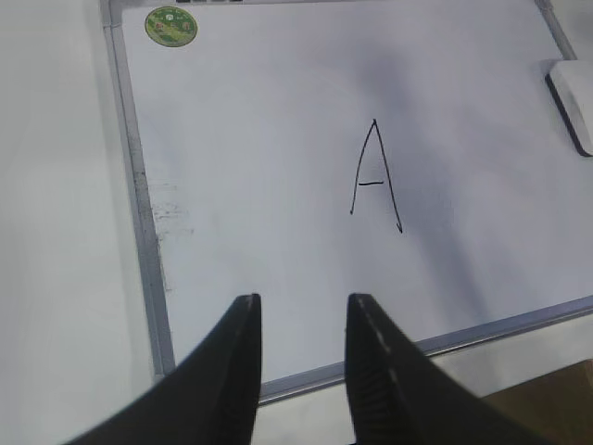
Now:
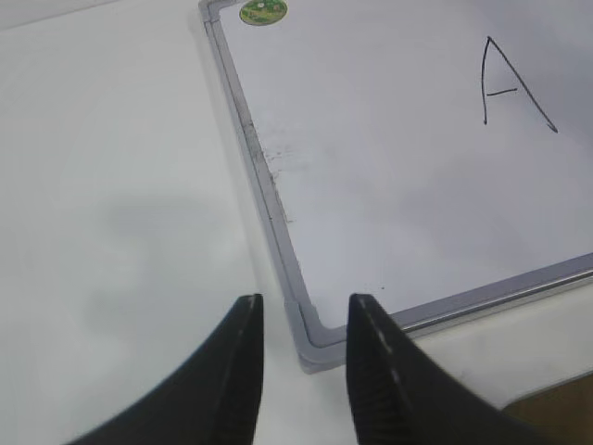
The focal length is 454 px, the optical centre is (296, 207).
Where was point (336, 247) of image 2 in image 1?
[207, 322]
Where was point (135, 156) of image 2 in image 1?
[12, 187]
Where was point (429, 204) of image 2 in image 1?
[291, 288]
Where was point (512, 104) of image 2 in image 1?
[376, 197]
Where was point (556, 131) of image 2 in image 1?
[401, 232]
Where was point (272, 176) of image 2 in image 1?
[158, 238]
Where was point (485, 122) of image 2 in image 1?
[351, 212]
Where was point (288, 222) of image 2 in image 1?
[167, 290]
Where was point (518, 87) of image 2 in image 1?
[384, 181]
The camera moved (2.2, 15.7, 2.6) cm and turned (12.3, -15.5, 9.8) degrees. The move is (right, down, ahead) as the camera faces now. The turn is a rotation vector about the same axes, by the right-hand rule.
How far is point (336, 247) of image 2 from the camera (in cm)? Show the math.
Same point in image 1: (207, 322)
Lens distortion: small
Corrected for the turn = (207, 322) rotated by (-12.3, 15.5, -9.8) degrees = (360, 436)
Shift in y = 436 - 247 = 189 px
Pixels from centre = 436 - 207 = 229 px
Depth = (focal length * move down - pixels from centre * move ahead) / shift = (454 * 15.7 - 229 * 2.6) / 189 = (7127.8 - 595.4) / 189 = 6532.4 / 189 = 34.6 cm
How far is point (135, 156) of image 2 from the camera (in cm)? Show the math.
Same point in image 1: (12, 187)
Lens distortion: small
Corrected for the turn = (12, 187) rotated by (-12.3, 15.5, -9.8) degrees = (165, 316)
Shift in y = 316 - 156 = 160 px
Pixels from centre = 316 - 207 = 109 px
Depth = (focal length * move down - pixels from centre * move ahead) / shift = (454 * 15.7 - 109 * 2.6) / 160 = (7127.8 - 283.4) / 160 = 6844.4 / 160 = 42.8 cm
